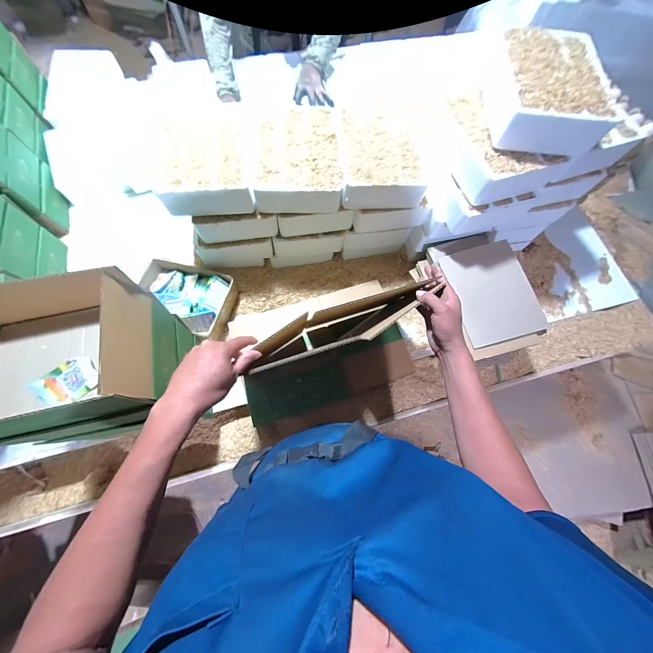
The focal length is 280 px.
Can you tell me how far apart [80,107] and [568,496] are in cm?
246.9

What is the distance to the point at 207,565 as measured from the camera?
19.8 centimetres

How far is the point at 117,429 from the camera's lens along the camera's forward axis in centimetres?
56.4

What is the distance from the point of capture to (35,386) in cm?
42.7

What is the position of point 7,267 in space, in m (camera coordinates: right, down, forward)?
(-0.698, -0.129, 0.622)

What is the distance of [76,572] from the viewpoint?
0.277 m

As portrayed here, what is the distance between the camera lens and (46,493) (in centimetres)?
72.4

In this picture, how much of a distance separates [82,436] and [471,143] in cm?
93.5

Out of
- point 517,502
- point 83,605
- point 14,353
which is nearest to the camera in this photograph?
point 83,605

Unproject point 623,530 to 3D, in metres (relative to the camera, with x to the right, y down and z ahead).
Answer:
(1.348, 0.924, 1.288)

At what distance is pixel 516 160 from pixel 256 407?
2.438ft

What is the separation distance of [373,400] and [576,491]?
51.15 inches

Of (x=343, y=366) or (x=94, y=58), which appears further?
(x=94, y=58)

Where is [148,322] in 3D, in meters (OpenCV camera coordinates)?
(-0.296, -0.006, 0.473)

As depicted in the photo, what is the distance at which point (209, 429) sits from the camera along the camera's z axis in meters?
0.759

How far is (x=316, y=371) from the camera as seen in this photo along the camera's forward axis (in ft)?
2.293

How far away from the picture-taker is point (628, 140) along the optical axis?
55.4cm

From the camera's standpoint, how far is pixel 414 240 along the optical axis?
799 mm

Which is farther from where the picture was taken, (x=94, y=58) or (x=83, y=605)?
(x=94, y=58)

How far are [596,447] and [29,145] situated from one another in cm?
231.6

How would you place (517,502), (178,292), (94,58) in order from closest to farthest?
(517,502) → (178,292) → (94,58)

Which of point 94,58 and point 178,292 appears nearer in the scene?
point 178,292

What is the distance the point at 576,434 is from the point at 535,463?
23.4 cm
